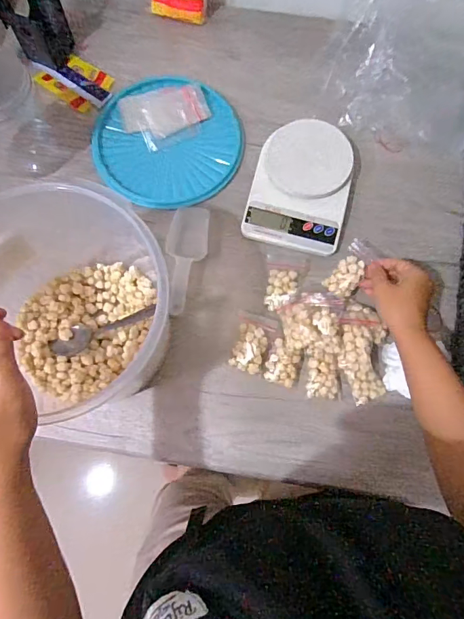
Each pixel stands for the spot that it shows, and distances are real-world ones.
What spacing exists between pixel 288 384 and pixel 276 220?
0.22 meters

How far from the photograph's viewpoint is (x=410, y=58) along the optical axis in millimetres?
569

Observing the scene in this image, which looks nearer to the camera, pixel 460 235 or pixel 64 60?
pixel 460 235

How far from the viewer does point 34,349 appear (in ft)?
1.54

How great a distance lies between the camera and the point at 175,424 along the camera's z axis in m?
0.51

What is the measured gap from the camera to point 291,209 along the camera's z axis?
0.55m

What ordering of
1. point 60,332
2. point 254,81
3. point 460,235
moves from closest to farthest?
point 60,332 < point 460,235 < point 254,81

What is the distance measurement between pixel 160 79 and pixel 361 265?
0.40 m

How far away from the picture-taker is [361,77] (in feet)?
1.88

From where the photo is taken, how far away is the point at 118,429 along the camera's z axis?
0.50 meters

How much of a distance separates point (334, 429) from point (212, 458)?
15.2cm

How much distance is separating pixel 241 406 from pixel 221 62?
1.696 ft

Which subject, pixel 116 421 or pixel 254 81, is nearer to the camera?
pixel 116 421

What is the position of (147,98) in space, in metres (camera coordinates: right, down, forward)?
(-0.122, -0.304, 0.592)

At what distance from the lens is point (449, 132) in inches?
22.95

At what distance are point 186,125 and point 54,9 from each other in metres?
0.25

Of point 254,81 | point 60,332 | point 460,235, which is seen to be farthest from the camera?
point 254,81

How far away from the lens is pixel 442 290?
543 millimetres

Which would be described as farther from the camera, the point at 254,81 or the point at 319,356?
the point at 254,81

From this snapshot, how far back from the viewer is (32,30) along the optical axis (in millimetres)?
607

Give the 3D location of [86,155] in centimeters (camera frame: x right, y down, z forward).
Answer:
(-20.9, -22.1, 58.8)

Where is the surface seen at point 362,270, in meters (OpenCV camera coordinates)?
(0.163, -0.049, 0.511)

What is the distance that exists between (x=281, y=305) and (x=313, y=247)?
0.305ft
